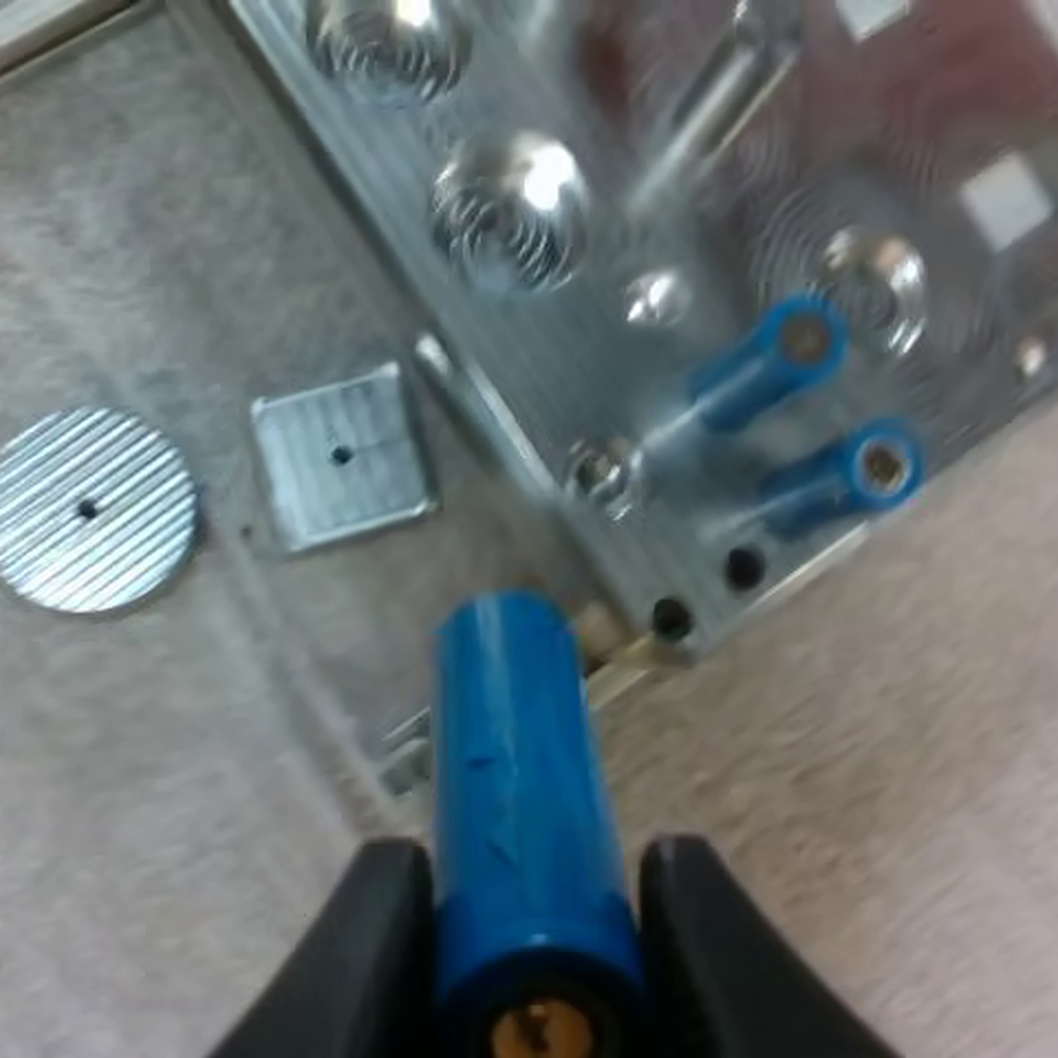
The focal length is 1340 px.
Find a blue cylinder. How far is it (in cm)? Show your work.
Position in the image: (796, 347)
Edges: (752, 334), (788, 397)
Apparent size = sqrt((788 - 752)^2 + (397 - 334)^2) = 73 px
Actual size ≈ 1.6 cm
Depth = focal length * actual size / apparent size = 1340 * 1.6 / 73 = 29.4 cm
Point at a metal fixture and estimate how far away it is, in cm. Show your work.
Position in the image: (342, 450)
Edges: (265, 480), (416, 438)
Apparent size = sqrt((416 - 265)^2 + (480 - 438)^2) = 157 px
Actual size ≈ 4.0 cm
Depth = focal length * actual size / apparent size = 1340 * 4.0 / 157 = 34.1 cm
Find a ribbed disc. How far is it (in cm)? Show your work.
Position in the image: (87, 508)
Edges: (87, 408), (87, 613)
Apparent size = 613 - 408 = 205 px
Actual size ≈ 5.0 cm
Depth = focal length * actual size / apparent size = 1340 * 5.0 / 205 = 32.7 cm
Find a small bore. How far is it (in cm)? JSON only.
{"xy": [743, 563], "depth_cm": 32.3}
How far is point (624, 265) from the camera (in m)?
0.327
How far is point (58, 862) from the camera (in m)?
0.342
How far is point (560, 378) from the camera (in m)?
0.321
